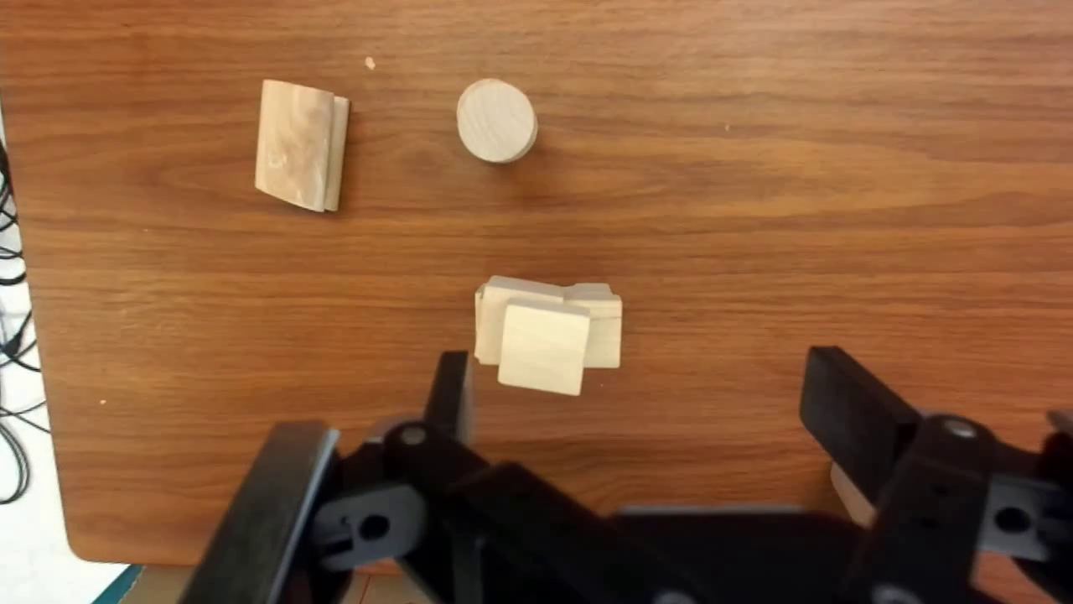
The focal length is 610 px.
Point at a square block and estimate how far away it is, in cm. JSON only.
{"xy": [546, 325], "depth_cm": 23.4}
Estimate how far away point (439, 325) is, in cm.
31.4
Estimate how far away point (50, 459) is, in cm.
122.9
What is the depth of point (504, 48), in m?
0.285
